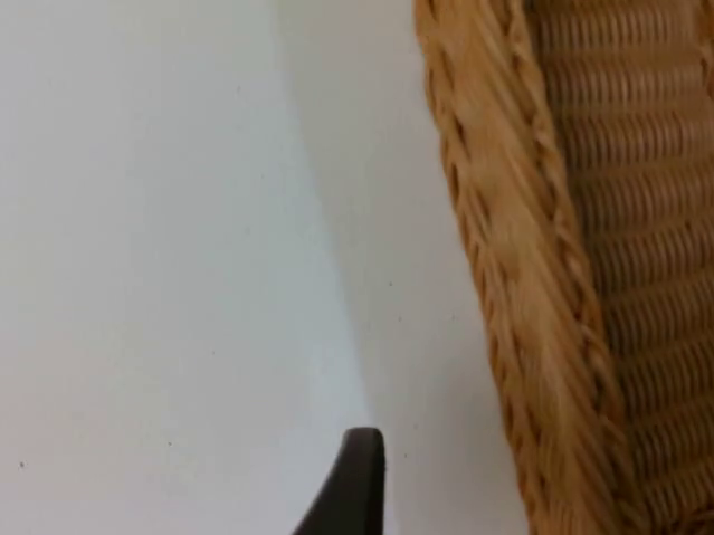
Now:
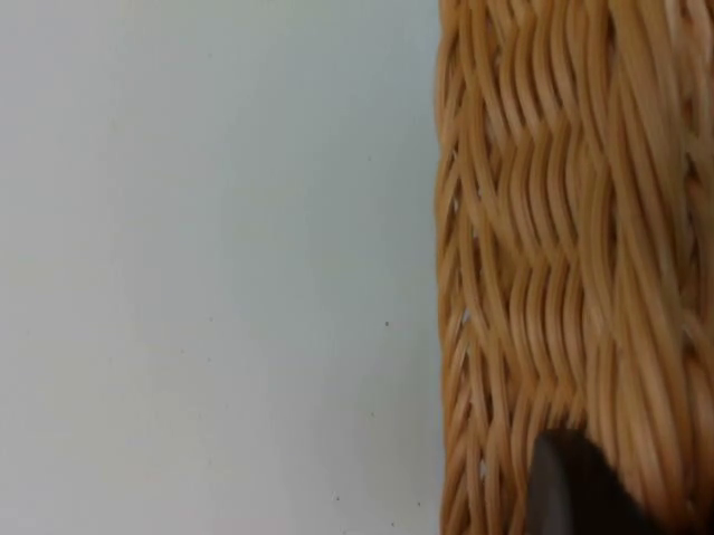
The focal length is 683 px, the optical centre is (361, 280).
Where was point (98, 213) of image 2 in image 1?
out of view
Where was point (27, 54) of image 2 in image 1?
out of view
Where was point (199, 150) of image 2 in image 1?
out of view
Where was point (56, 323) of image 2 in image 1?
[84, 84]
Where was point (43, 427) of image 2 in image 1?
[77, 183]
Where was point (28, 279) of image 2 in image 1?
[53, 38]
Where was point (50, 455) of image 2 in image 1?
[87, 212]
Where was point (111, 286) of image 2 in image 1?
[137, 52]
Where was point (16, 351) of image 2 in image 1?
[45, 107]
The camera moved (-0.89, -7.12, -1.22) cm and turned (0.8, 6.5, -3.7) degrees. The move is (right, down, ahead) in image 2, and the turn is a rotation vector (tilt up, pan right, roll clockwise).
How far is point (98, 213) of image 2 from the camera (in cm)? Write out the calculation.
Same point in image 1: out of view, so can't triangulate
Depth by eye: about 20.8 cm
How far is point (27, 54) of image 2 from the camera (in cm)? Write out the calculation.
Same point in image 1: out of view, so can't triangulate
Depth by eye: about 20.1 cm
